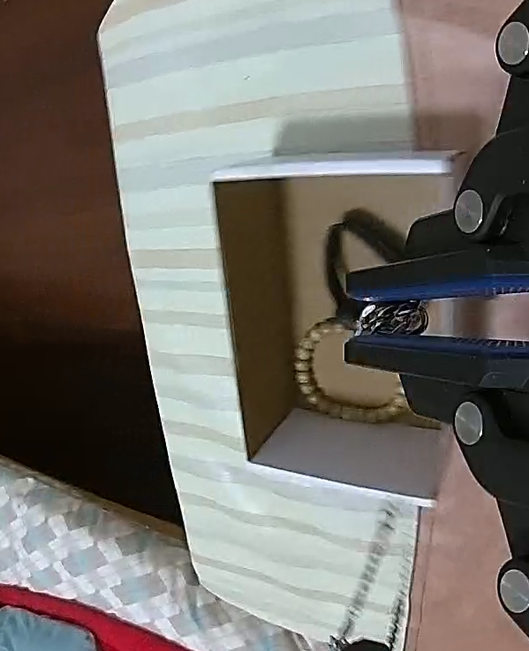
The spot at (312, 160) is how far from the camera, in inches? 10.0 inches, roughly.
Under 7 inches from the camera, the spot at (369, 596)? No
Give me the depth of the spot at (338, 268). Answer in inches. Depth: 13.0 inches.
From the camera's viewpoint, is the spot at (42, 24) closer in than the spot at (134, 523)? No
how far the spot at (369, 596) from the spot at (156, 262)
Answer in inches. The distance is about 13.2 inches.
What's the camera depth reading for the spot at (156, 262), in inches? I'd say 15.7 inches.
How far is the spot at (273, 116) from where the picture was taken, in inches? Somewhere near 12.4 inches.
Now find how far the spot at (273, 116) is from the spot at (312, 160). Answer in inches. Approximately 3.1 inches.
